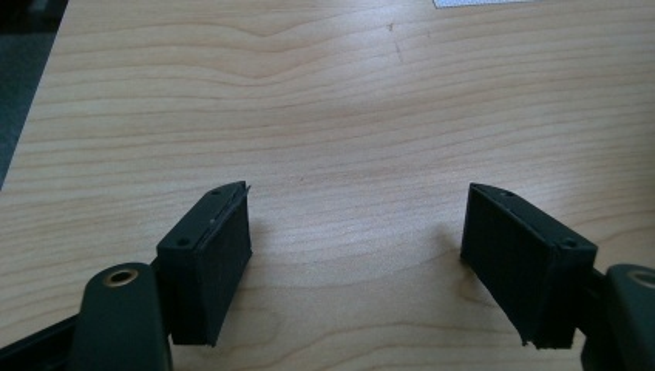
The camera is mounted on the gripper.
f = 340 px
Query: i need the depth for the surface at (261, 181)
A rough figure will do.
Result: 5 inches or so.
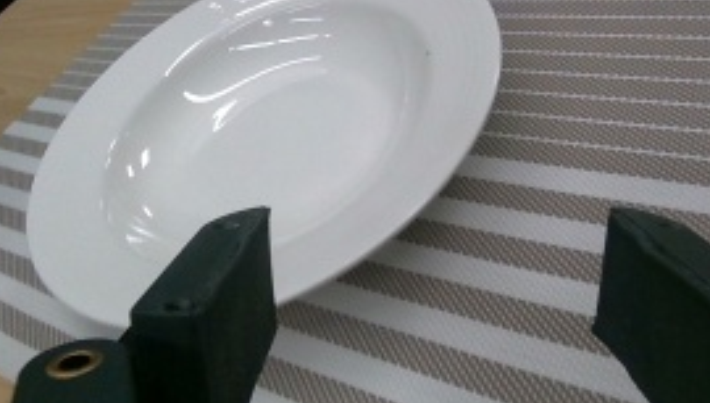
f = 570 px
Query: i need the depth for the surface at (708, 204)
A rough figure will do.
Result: 7 inches or so.
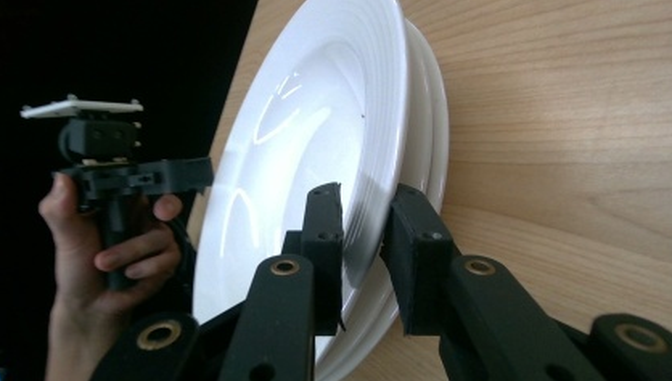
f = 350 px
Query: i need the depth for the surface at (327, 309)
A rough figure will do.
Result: 3 inches or so.
